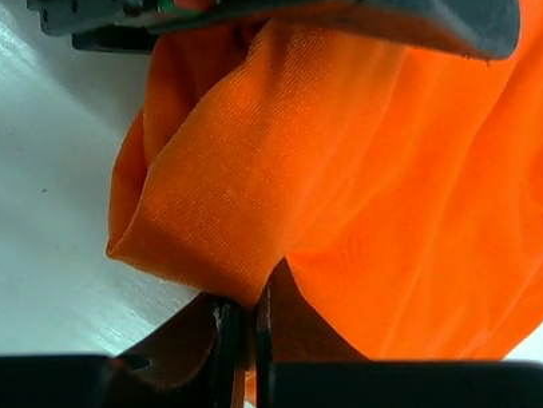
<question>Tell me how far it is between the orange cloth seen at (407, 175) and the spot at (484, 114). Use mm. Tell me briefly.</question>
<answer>About 46 mm.</answer>
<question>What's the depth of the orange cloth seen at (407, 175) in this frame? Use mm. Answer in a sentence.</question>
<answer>It's 194 mm away.</answer>
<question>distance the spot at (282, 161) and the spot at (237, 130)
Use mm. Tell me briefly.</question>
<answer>Around 12 mm, point to point.</answer>
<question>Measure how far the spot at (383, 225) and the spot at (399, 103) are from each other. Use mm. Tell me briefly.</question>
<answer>About 43 mm apart.</answer>
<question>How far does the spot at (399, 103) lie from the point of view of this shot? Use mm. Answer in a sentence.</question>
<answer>It's roughly 184 mm from the lens.</answer>
